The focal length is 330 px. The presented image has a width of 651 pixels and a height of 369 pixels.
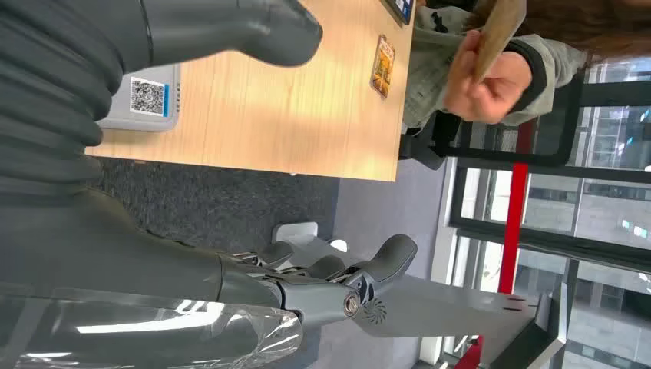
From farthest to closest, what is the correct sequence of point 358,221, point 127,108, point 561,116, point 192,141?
point 358,221
point 561,116
point 192,141
point 127,108

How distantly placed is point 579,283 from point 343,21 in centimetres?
425.4

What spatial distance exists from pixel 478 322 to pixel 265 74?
1093 millimetres

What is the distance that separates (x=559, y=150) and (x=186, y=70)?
3.713 feet

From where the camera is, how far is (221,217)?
52.56 inches

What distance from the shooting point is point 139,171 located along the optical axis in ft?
3.416

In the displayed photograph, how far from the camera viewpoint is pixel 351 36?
1.565ft

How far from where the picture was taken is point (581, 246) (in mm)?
3500

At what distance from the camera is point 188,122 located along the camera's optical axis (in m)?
0.292

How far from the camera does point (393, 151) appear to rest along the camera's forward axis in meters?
0.635

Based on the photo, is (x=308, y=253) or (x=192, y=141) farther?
(x=308, y=253)

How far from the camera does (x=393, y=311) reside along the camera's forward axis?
1305 millimetres

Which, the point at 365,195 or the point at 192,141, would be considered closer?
the point at 192,141

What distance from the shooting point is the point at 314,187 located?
1819mm

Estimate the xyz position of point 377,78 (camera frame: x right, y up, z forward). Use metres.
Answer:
(0.087, 0.183, 0.545)

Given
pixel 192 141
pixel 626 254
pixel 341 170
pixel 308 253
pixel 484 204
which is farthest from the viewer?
pixel 484 204

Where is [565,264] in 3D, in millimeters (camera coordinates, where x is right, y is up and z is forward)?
(2637, -821, 3580)

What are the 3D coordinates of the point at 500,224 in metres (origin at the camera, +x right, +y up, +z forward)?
(2.189, -0.437, 4.097)

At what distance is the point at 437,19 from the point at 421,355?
4212 mm

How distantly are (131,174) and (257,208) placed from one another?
0.570m

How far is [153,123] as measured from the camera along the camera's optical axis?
0.788 feet

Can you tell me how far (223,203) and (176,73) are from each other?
1.135m
